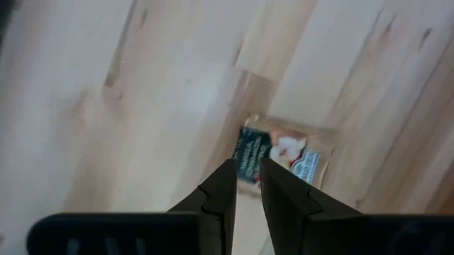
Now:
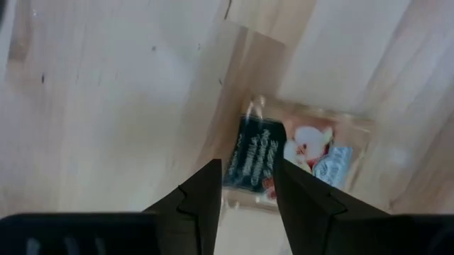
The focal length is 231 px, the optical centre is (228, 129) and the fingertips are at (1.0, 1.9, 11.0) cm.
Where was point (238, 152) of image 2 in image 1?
[237, 153]
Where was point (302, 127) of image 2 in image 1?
[283, 136]
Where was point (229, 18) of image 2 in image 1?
[236, 65]
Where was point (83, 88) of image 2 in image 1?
[143, 106]
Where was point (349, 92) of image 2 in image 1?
[318, 113]
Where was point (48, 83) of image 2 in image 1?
[123, 101]
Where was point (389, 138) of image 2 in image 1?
[349, 148]
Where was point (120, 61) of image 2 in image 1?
[167, 90]
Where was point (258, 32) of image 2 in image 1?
[255, 74]
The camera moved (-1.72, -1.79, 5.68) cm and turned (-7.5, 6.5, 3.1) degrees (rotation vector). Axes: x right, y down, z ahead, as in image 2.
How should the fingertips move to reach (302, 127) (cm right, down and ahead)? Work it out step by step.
In image 1: (283, 136)
Lens distortion: small
Without the rotation = (283, 136) rotated by (7.5, -6.5, -3.1) degrees = (256, 104)
Disparity in x = 256 - 302 = -46 px
Pixels from centre = 256 - 228 = 28 px
Depth = (focal length * move right - pixels from centre * move ahead) / disparity = (231 * (-1.72) - 28 * 5.68) / (-46) = (-397.32 - 159.04) / (-46) = -556.36 / (-46) = 12.1 cm
Right of the camera = (x - centre x) * depth / focal length = (302 - 228) * 12.1 / 231 = 3.9 cm
Down from the camera = (y - centre y) * depth / focal length = (127 - 129) * 12.1 / 231 = -0.1 cm
From the fingertips = (right, down, depth) - fingertips = (3.9, -0.1, 12.1) - (1.0, 1.9, 11.0) = (2.9, -2.0, 1.1) cm
If I closed now, would that point be between the fingertips? no
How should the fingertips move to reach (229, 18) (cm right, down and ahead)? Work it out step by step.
In image 1: (236, 65)
Lens distortion: small
Without the rotation = (236, 65) rotated by (7.5, -6.5, -3.1) degrees = (205, 31)
Disparity in x = 205 - 229 = -24 px
Pixels from centre = 205 - 228 = -23 px
Depth = (focal length * move right - pixels from centre * move ahead) / disparity = (231 * (-1.72) - (-23) * 5.68) / (-24) = (-397.32 - (-130.64)) / (-24) = -266.68 / (-24) = 11.1 cm
Right of the camera = (x - centre x) * depth / focal length = (229 - 228) * 11.1 / 231 = 0.0 cm
Down from the camera = (y - centre y) * depth / focal length = (18 - 129) * 11.1 / 231 = -5.3 cm
From the fingertips = (right, down, depth) - fingertips = (0.0, -5.3, 11.1) - (1.0, 1.9, 11.0) = (-1.0, -7.2, 0.1) cm
If I closed now, would that point be between the fingertips? no
